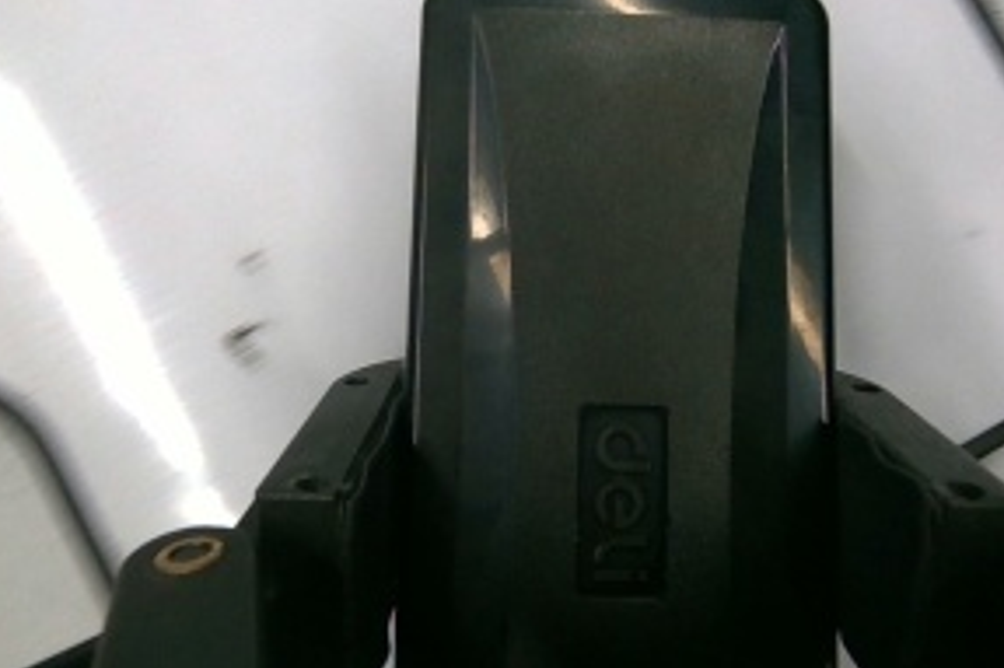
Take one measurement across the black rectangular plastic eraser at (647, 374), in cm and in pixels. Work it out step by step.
Actual size ≈ 4.2 cm
Edges: (411, 374), (827, 374)
Apparent size = 827 - 411 = 416 px
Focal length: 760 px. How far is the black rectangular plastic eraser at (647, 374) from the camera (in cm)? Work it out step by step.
Depth = focal length * actual size / apparent size = 760 * 4.2 / 416 = 7.7 cm
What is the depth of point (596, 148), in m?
0.08
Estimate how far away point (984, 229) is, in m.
0.12
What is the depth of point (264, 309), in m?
0.11
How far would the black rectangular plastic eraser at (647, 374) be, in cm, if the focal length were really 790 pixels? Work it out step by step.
Depth = focal length * actual size / apparent size = 790 * 4.2 / 416 = 8.0 cm
